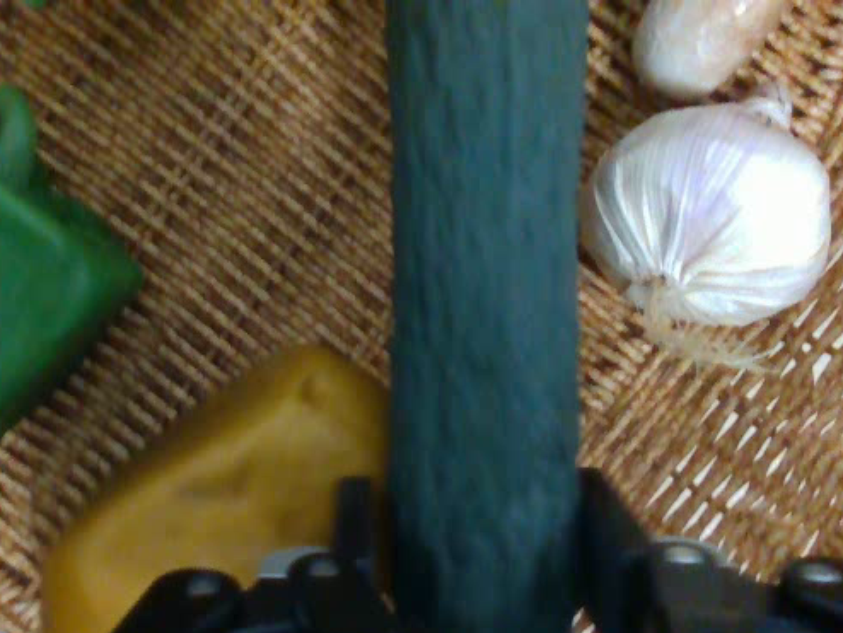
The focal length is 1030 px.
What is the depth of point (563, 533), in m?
0.180
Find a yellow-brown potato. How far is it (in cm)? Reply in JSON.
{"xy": [236, 487], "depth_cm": 20.6}
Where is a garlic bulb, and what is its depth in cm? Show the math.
Position in the image: (705, 209)
Edges: (681, 110), (733, 324)
Span in the image = √((733 − 681)² + (324 − 110)²) = 220 px
Real span ≈ 4.6 cm
Distance = focal length × real span / span in the image = 1030 × 4.6 / 220 = 21.5 cm
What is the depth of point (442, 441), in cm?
17.7
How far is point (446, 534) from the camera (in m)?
0.180
